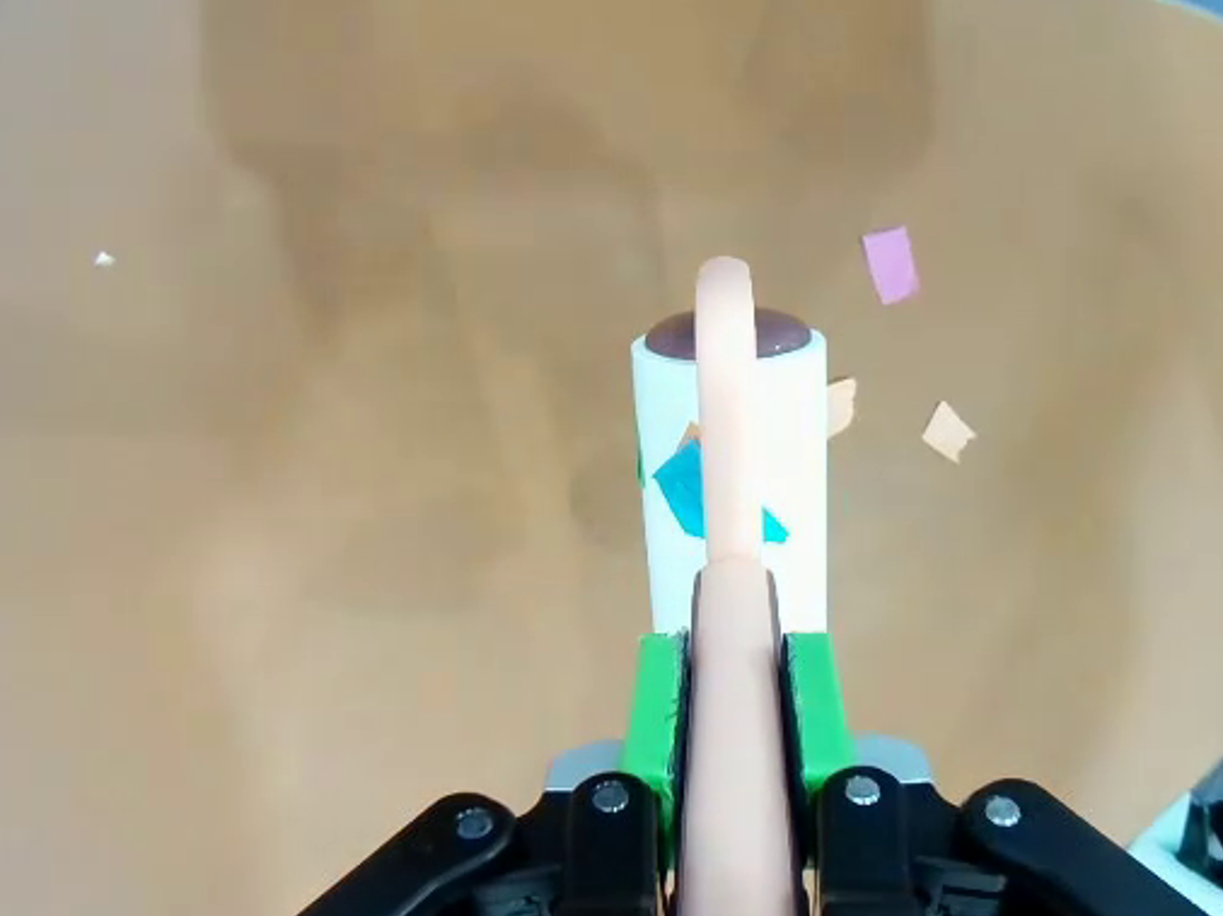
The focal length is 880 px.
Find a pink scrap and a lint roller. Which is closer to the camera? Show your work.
Pink scrap: at (890, 262), depth: about 35.5 cm
Lint roller: at (789, 441), depth: about 18.6 cm
Compare the depths: 18.6 < 35.5
Closer to the camera: lint roller
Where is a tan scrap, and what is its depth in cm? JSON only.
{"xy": [946, 433], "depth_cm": 38.6}
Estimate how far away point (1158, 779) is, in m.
0.575
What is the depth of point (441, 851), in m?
0.088
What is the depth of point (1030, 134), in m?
0.393
